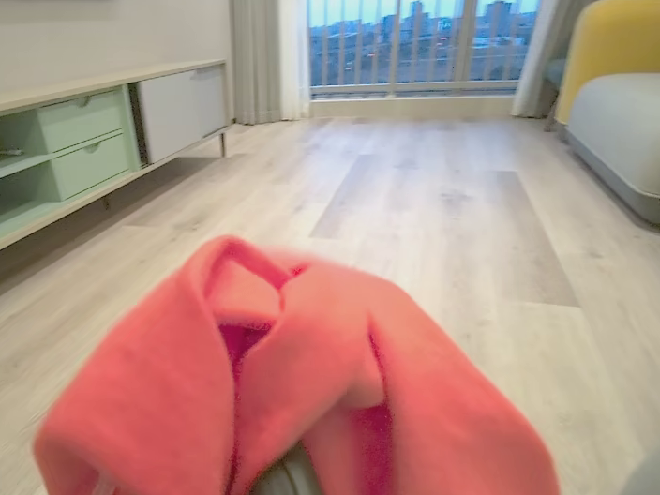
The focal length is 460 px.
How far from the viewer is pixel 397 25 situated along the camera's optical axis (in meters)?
3.842

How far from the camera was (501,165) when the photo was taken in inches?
98.14

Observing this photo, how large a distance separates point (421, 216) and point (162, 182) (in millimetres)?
1308

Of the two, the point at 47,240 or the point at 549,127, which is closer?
the point at 47,240

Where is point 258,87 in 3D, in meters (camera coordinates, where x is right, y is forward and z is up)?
(-0.569, 3.755, 1.255)

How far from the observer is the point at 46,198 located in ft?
4.794

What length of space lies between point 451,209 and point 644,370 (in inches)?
38.80

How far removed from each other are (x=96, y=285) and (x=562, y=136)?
2748 mm

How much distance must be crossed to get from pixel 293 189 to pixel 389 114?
1934 mm

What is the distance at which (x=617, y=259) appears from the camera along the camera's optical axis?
153.1 centimetres

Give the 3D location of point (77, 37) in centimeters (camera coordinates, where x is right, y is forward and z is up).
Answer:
(-109.0, 192.0, 92.8)

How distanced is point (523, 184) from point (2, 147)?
205.0 cm

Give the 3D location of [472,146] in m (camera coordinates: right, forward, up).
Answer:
(0.767, 2.892, 0.551)

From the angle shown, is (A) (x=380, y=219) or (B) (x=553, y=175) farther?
(B) (x=553, y=175)

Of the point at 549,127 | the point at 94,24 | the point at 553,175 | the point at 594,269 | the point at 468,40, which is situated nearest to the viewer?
the point at 594,269

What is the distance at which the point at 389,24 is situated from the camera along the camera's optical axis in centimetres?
384.8

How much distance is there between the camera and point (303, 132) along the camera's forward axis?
3.470 meters

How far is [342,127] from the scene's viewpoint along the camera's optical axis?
3541mm

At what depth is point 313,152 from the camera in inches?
113.90

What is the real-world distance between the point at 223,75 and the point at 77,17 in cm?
86.9

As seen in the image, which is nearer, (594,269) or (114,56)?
(594,269)

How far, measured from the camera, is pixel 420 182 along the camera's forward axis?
2290 mm

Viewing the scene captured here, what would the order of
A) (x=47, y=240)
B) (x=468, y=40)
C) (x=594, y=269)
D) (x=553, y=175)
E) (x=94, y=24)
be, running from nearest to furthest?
1. (x=594, y=269)
2. (x=47, y=240)
3. (x=94, y=24)
4. (x=553, y=175)
5. (x=468, y=40)
